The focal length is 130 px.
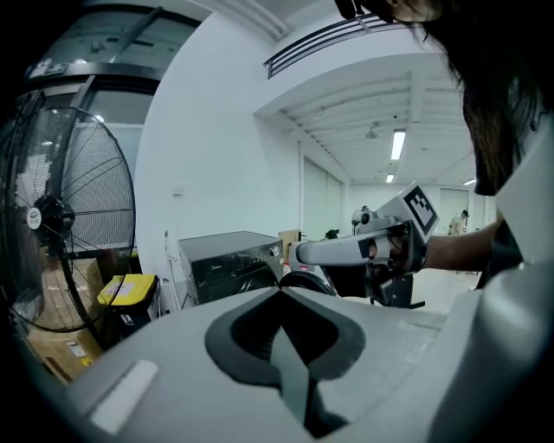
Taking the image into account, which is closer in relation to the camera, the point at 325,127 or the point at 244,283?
the point at 244,283

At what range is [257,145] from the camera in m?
1.544

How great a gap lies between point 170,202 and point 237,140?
0.996 m

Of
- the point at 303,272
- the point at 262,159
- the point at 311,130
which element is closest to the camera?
the point at 303,272

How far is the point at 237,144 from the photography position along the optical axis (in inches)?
52.52

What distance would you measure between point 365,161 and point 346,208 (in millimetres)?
2334

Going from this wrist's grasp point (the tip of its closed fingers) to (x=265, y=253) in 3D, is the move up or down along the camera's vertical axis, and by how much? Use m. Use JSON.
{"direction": "down", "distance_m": 0.119}

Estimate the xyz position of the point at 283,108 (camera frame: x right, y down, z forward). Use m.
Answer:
(0.062, -1.758, 1.600)

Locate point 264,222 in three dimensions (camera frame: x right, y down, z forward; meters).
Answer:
(-0.202, -0.016, 1.753)

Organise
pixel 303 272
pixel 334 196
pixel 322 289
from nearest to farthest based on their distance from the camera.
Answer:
pixel 322 289 < pixel 303 272 < pixel 334 196

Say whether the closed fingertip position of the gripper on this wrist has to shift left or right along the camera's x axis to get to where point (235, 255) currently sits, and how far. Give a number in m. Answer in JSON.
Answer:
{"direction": "left", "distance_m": 0.223}

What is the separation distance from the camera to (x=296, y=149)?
220.6 centimetres

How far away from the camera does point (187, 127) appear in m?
0.903

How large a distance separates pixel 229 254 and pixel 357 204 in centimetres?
592.5

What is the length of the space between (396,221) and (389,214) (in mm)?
21

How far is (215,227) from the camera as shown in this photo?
4.107 ft

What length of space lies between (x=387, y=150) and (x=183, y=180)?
3.994 meters

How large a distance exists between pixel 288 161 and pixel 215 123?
1.273 metres

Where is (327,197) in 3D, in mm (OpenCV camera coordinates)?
(1491, -815, 3853)

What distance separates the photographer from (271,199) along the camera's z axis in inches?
71.78

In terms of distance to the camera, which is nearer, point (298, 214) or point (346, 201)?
point (298, 214)

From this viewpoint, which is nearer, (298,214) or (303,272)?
(303,272)

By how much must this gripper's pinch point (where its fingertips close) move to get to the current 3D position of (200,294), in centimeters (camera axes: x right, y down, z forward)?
(-36.1, 26.3, 38.0)

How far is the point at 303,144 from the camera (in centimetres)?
230.6

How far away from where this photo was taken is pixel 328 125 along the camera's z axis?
195.0 cm

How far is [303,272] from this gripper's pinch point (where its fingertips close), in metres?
0.636

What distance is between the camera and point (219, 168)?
1215 millimetres
